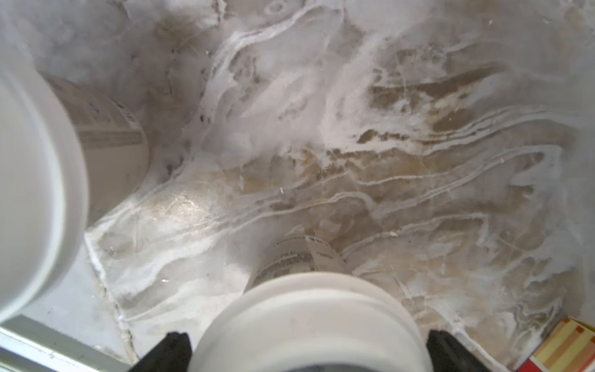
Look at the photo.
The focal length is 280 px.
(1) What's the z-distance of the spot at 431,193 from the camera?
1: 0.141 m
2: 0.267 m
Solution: 1: 0.141 m
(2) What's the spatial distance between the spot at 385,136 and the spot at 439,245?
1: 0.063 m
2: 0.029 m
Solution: 1: 0.063 m
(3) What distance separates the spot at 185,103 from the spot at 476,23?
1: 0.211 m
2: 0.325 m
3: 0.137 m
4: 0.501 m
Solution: 3: 0.137 m
